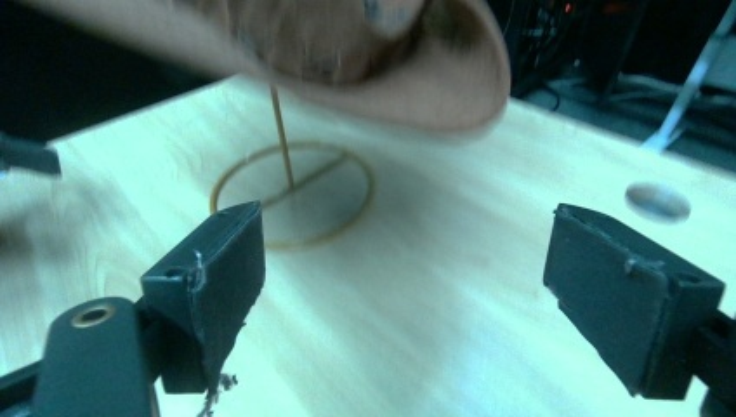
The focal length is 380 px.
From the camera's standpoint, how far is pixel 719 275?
274 mm

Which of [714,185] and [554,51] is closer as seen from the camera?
[714,185]

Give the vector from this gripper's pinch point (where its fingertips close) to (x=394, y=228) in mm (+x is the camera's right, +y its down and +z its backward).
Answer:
(16, 8, -219)

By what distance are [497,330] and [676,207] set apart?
0.707ft

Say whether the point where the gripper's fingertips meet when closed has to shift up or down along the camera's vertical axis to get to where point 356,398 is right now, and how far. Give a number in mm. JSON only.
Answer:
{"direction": "down", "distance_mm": 105}

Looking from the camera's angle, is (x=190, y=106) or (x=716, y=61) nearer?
(x=190, y=106)

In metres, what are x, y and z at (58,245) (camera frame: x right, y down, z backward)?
(-0.274, 0.032, -0.332)

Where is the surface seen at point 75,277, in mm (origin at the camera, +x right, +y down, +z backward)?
(-238, 55, -306)

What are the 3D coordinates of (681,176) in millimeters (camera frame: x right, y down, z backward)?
(303, -32, -360)

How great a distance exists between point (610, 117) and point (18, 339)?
2.01 metres

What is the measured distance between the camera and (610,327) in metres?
0.07

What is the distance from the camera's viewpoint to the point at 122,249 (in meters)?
0.33

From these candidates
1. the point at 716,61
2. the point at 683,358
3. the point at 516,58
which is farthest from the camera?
the point at 516,58

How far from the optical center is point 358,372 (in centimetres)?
23.7

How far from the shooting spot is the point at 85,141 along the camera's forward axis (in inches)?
18.28

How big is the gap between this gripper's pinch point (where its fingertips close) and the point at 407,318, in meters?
0.17

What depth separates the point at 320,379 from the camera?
0.23 m

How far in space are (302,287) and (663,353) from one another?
0.814 ft

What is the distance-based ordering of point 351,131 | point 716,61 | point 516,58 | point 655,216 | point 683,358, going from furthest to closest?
point 516,58 > point 716,61 > point 351,131 > point 655,216 > point 683,358

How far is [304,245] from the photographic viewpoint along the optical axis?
32.1cm

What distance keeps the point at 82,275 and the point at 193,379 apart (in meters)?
0.31

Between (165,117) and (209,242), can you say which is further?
(165,117)

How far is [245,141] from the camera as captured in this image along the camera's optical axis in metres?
0.46

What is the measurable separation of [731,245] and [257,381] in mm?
368

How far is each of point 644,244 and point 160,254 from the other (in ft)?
1.11

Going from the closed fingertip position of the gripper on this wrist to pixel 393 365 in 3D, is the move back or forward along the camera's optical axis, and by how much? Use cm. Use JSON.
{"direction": "forward", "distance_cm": 12.7}

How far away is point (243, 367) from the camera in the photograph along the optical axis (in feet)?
0.80
